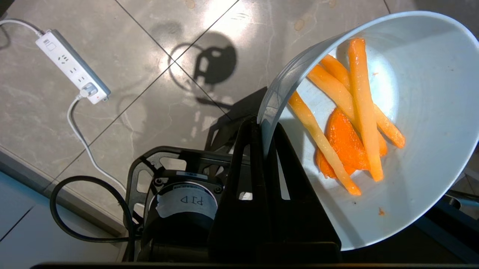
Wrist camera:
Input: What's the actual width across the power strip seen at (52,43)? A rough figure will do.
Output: about 6cm
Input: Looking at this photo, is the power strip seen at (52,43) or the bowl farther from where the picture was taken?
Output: the power strip
